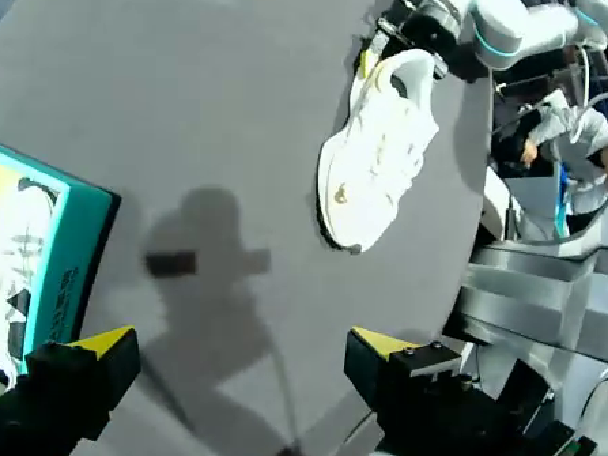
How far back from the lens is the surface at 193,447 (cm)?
approximately 33.7 cm
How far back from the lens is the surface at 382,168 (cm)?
approximately 32.6 cm
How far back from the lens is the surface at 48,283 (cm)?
approximately 15.9 cm
